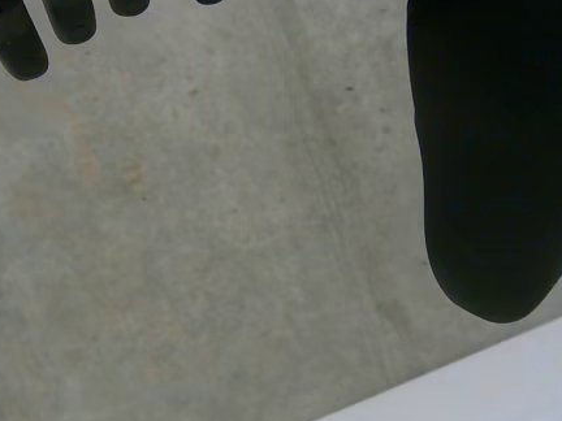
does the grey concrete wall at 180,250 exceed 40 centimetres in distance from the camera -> Yep
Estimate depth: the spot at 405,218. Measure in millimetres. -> 741 millimetres
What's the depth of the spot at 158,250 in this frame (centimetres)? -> 66.9 centimetres
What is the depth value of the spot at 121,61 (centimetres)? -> 64.9 centimetres
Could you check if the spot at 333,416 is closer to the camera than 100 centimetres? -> Yep
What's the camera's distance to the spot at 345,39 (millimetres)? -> 711 millimetres
